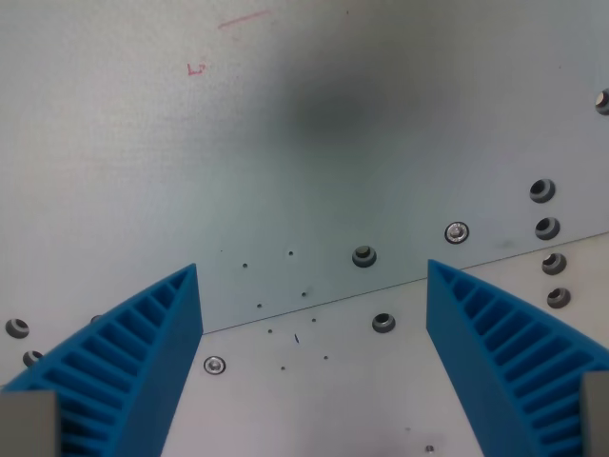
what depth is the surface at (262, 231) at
478 millimetres

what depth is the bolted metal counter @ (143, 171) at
452 millimetres

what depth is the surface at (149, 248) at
483 millimetres

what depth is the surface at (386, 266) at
496 millimetres

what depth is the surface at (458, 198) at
469 millimetres

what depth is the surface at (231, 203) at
465 millimetres

